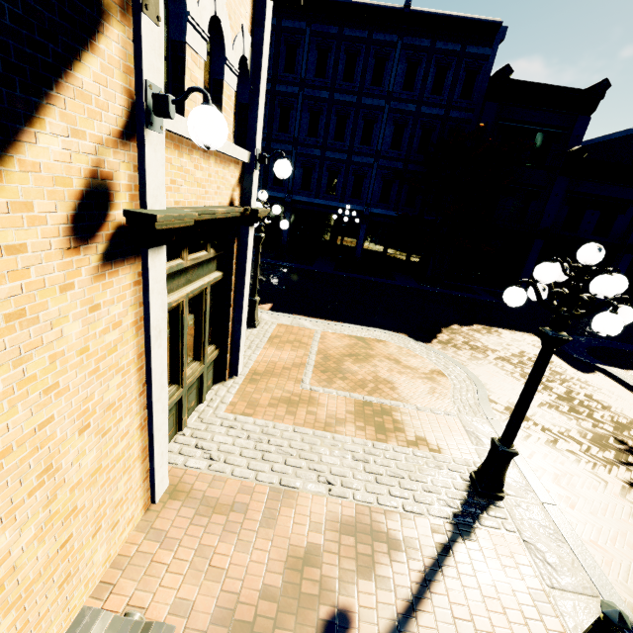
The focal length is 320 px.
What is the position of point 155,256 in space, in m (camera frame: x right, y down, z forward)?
(-1.48, -0.55, 2.91)

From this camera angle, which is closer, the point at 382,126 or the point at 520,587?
the point at 520,587

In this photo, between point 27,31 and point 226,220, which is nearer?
point 27,31

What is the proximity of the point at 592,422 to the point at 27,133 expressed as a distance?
10365 mm

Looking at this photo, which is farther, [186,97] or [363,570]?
[363,570]

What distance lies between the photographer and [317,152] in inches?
756

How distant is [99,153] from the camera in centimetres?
215

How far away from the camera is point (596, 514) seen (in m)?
4.86

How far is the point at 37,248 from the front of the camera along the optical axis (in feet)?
6.01

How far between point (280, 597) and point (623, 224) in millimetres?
25396

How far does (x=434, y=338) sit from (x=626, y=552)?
7041 millimetres

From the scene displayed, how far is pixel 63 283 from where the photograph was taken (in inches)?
80.8

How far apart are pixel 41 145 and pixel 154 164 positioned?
98 cm

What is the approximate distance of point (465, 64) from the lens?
17.2 meters

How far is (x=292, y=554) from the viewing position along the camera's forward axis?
3.54m

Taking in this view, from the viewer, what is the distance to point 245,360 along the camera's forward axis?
7.31 metres

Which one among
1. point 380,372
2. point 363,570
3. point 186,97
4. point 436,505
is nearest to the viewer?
point 186,97

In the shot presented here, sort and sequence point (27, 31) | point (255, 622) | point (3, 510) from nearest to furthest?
1. point (27, 31)
2. point (3, 510)
3. point (255, 622)

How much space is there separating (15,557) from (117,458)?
0.96m

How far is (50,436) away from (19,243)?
1.31 meters

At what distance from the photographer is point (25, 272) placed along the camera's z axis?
5.86ft

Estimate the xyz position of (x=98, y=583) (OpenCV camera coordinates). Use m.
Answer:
(-2.09, 2.56, 3.04)

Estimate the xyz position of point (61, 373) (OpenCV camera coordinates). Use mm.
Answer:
(-1743, 389, 2166)
